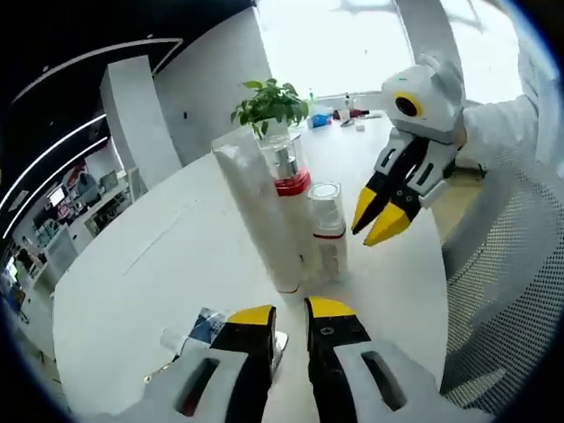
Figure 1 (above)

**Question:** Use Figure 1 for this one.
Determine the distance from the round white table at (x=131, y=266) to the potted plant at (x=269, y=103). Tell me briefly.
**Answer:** Looks like 0.841 meters.

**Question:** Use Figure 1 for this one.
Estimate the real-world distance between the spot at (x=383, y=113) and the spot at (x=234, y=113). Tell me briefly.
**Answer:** ~1.129 meters

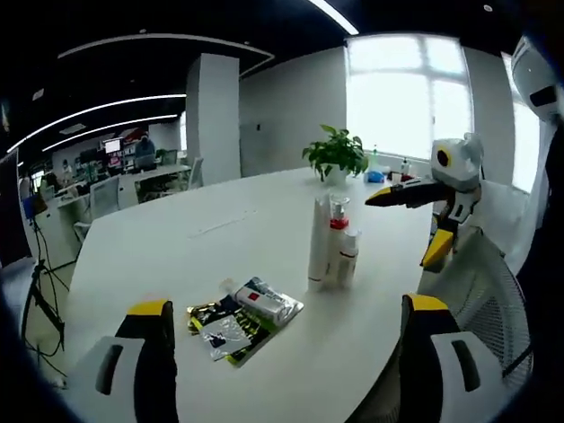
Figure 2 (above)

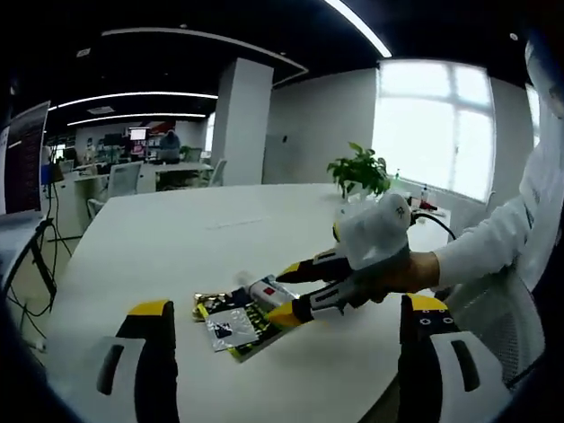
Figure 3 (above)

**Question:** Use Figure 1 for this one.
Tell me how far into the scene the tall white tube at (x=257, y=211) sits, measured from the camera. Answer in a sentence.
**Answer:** It's about 0.125 meters away.

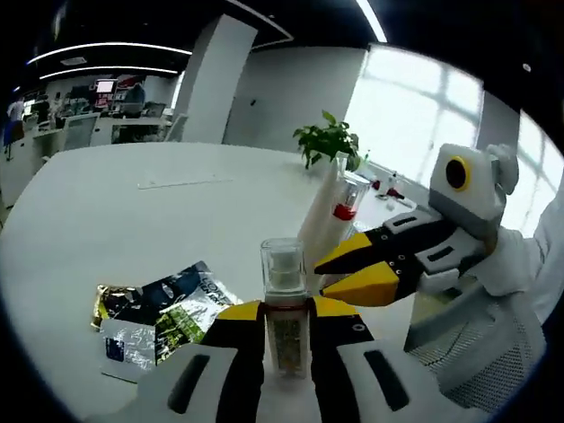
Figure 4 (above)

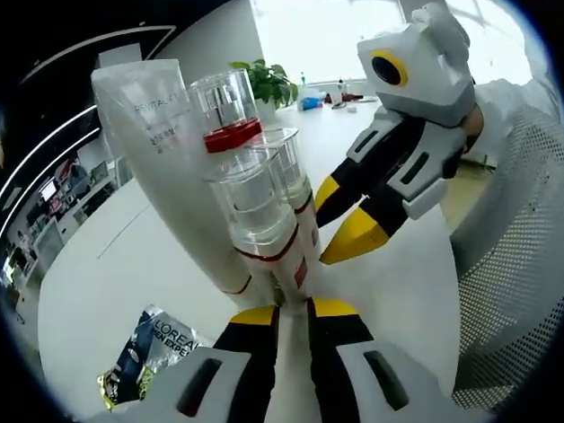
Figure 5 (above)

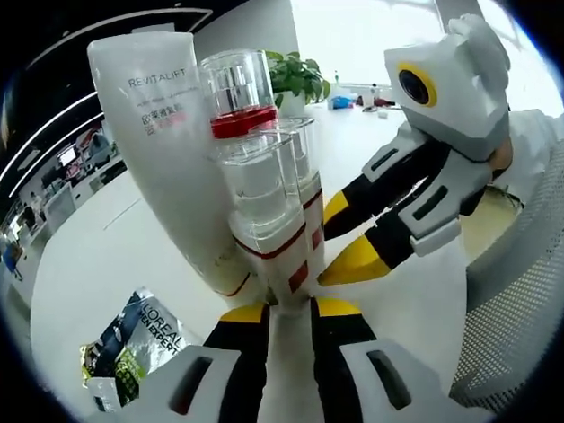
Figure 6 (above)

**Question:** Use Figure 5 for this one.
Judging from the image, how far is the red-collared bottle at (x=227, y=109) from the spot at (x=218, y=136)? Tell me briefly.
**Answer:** Roughly 0.019 meters.

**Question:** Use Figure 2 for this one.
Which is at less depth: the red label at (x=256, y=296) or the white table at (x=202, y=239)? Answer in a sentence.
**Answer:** The red label is nearer the lens.

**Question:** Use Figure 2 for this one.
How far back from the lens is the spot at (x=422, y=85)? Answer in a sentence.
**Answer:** It's about 1.455 meters away.

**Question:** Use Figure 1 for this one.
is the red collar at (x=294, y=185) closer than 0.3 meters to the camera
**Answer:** Yes

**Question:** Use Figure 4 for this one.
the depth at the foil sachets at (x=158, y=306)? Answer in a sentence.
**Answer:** That's 0.154 meters.

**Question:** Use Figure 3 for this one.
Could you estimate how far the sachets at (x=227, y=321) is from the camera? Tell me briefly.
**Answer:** Around 0.234 meters.

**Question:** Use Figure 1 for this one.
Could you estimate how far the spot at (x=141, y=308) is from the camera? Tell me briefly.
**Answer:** 0.231 meters from the camera.

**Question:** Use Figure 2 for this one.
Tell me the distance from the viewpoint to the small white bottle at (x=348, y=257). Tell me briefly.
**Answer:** 0.306 meters, roughly.

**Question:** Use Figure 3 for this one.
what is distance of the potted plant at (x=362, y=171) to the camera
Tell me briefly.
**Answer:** Roughly 0.991 meters.

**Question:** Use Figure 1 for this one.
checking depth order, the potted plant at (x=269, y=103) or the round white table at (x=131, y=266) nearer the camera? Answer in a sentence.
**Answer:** I'd say the round white table.

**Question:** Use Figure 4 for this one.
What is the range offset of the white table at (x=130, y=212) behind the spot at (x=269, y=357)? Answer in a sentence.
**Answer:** My estimate is 0.126 meters.

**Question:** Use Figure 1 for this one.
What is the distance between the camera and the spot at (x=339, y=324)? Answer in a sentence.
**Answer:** That's 0.068 meters.

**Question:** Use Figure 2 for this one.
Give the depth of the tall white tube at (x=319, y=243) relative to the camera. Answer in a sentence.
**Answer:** That's 0.289 meters.

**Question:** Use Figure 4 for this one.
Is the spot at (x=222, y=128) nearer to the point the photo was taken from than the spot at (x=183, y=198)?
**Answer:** No

